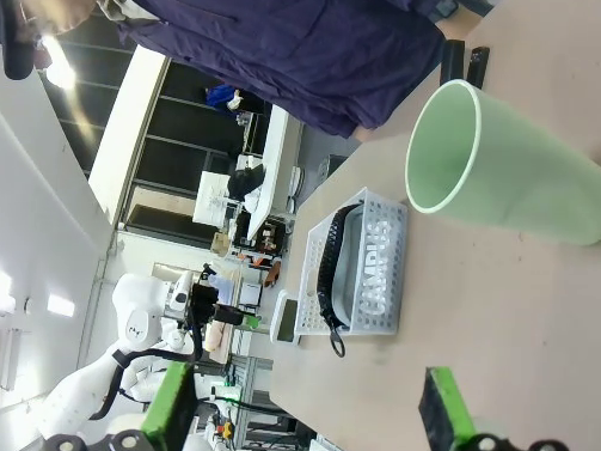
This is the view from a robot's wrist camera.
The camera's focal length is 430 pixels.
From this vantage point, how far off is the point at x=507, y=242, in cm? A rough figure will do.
40 centimetres
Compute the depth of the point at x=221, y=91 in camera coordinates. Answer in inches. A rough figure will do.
223 inches
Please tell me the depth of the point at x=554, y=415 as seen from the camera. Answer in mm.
285 millimetres
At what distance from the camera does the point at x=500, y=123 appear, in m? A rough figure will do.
0.23 metres
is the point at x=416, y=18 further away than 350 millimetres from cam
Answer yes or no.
Yes
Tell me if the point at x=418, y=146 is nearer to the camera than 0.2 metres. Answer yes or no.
No
